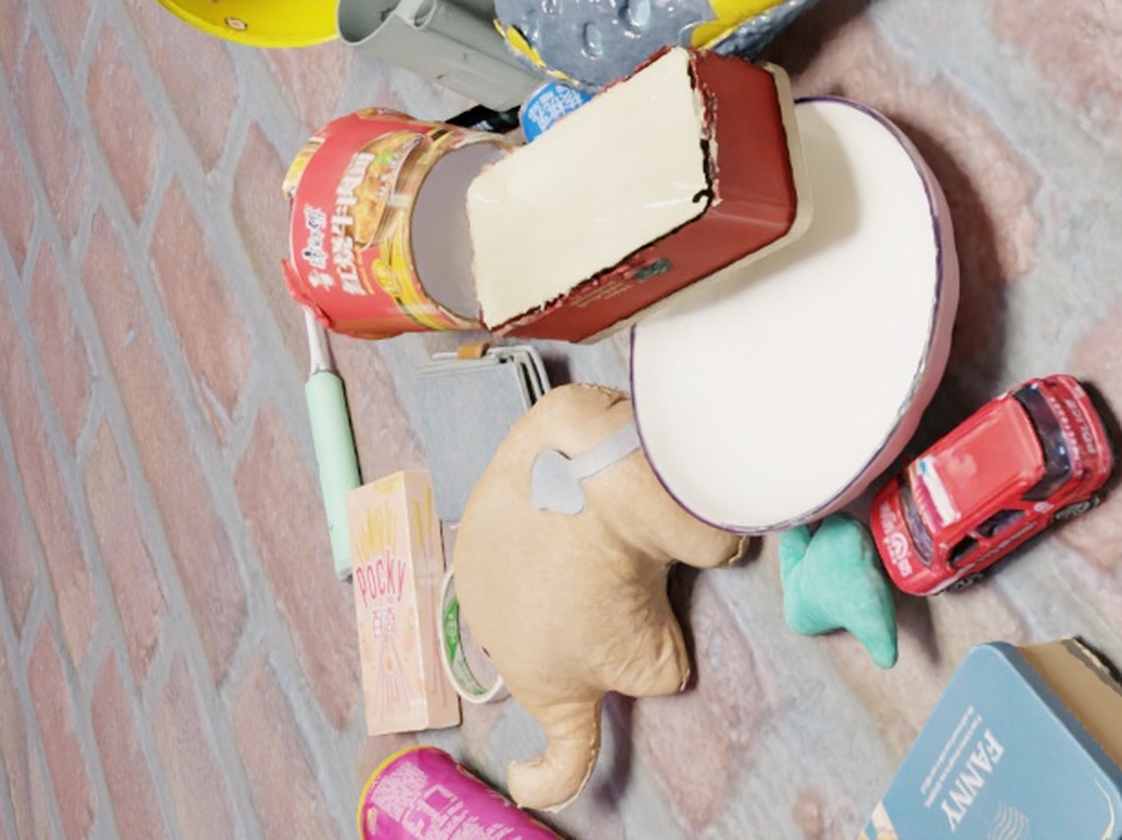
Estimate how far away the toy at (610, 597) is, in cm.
83.9
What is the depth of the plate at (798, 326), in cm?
72.7
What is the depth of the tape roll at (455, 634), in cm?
98.9
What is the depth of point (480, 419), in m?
0.947
